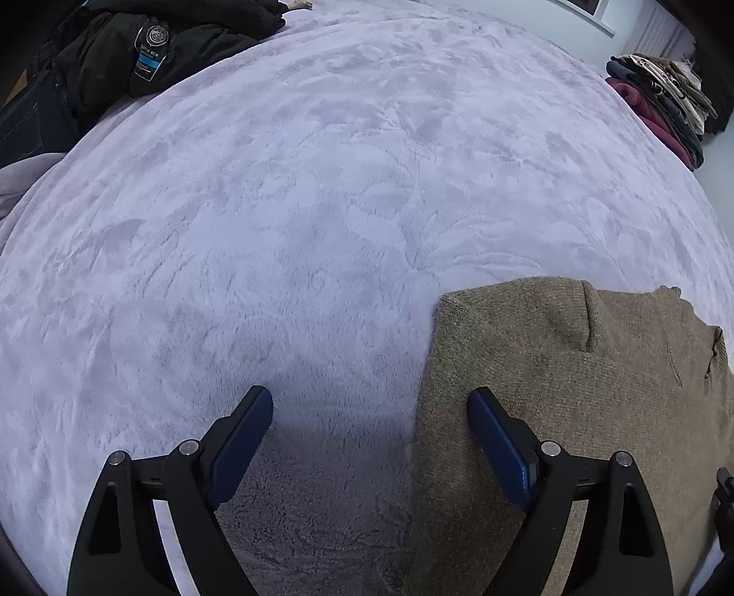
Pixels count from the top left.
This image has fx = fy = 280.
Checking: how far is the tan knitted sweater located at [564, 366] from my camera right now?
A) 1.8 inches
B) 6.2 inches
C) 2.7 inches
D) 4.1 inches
D)

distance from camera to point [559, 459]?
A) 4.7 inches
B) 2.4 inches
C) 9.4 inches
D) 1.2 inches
B)

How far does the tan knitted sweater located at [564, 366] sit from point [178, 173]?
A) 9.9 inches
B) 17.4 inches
A)

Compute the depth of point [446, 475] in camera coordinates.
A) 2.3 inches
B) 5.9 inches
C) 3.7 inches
C)

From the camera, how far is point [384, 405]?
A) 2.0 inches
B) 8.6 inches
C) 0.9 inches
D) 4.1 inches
D)

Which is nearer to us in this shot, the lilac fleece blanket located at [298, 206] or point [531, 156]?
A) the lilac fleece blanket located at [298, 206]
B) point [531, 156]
A)

